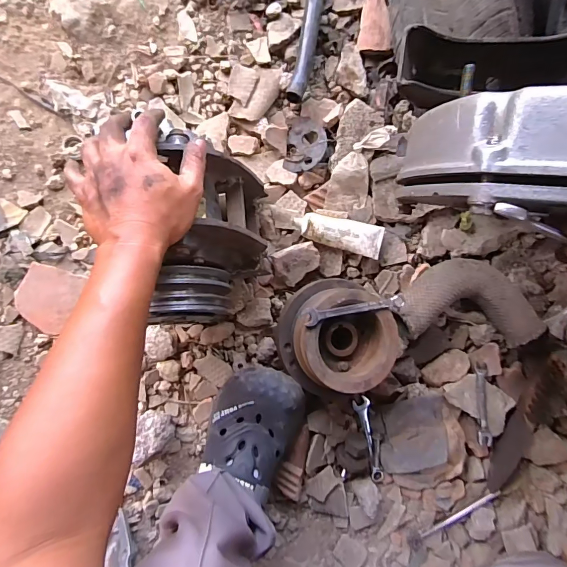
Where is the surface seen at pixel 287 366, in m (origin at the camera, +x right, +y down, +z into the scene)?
(0.006, 0.109, 0.522)

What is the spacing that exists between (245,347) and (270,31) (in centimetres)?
44.1

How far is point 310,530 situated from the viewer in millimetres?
601

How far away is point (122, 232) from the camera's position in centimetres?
32.1

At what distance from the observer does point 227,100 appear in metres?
0.542

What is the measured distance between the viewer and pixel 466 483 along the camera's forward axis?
61.7cm

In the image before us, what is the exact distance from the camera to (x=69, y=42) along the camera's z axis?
0.528 m

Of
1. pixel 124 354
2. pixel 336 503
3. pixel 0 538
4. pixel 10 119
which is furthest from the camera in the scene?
pixel 336 503

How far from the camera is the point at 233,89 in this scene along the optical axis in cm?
53.7

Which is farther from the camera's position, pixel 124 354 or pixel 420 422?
pixel 420 422

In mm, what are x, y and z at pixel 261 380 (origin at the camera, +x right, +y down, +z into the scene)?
(-27, 122, 500)

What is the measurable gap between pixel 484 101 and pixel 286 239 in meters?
0.357

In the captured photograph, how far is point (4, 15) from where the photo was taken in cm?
51.9

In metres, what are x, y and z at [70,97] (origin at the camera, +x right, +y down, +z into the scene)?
(-0.283, -0.248, 0.527)

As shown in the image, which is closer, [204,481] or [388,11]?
[204,481]

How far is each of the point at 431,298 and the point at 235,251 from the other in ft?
0.890

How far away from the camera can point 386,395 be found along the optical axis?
22.57 inches

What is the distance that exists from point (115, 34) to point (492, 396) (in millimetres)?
750

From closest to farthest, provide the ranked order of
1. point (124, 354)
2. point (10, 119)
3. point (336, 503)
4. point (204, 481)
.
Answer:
point (124, 354) < point (204, 481) < point (10, 119) < point (336, 503)

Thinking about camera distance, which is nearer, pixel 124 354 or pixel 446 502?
pixel 124 354

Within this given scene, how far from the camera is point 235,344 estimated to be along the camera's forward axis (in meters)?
0.571

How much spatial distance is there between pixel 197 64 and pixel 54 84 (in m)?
0.188

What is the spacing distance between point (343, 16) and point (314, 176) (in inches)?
8.82
